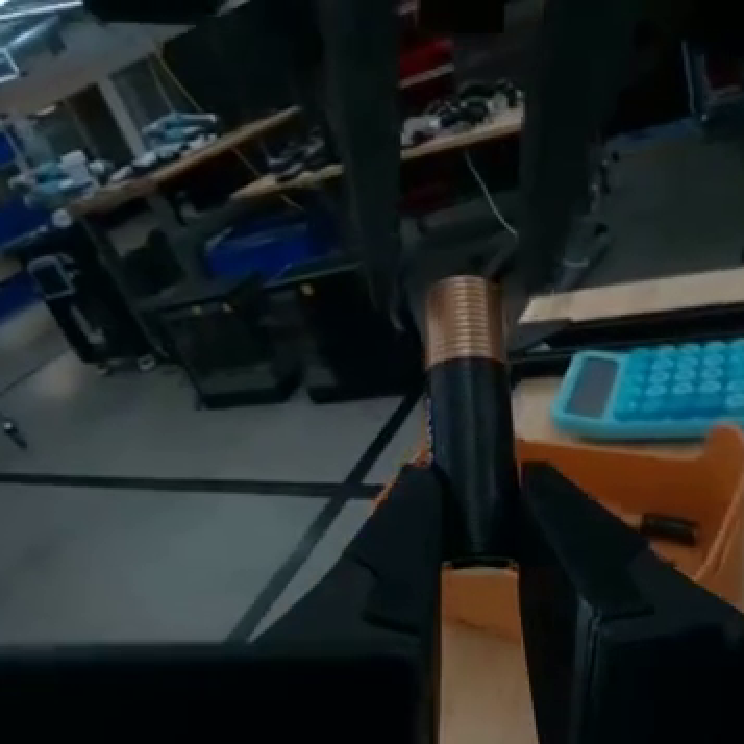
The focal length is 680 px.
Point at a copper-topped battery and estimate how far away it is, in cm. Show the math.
Pixel: (463, 305)
Endpoints: (426, 320), (501, 320)
Size in the image = 501 - 426 = 75 px
Real size: about 1.3 cm
Distance from the camera = focal length * real size / size in the image = 680 * 1.3 / 75 = 11.8 cm
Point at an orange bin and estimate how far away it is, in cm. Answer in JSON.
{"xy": [682, 486], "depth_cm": 41.2}
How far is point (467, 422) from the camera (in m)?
0.106
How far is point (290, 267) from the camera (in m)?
2.600
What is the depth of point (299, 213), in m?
3.146
